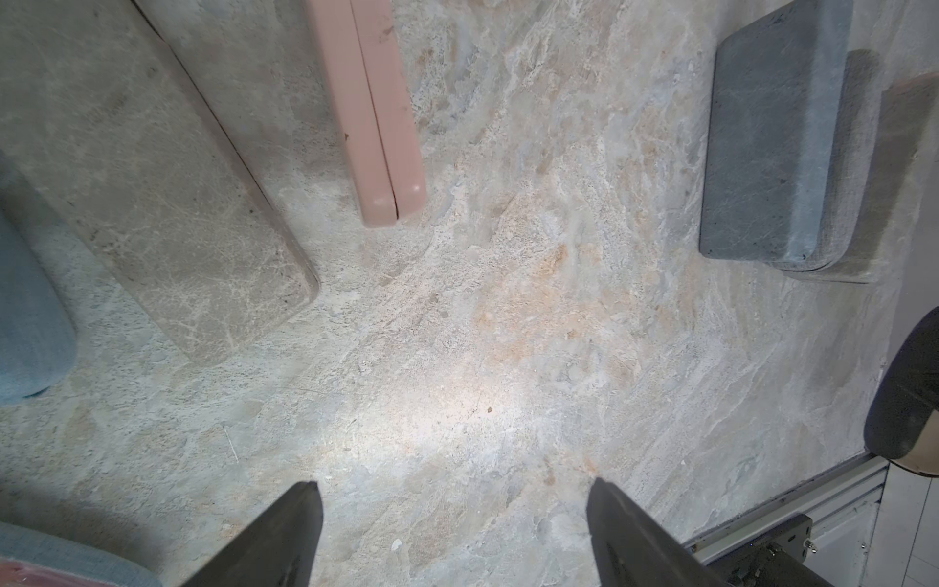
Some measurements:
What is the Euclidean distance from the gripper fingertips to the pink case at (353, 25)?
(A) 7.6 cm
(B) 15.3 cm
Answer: (B)
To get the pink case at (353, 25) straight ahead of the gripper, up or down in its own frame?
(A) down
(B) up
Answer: (B)
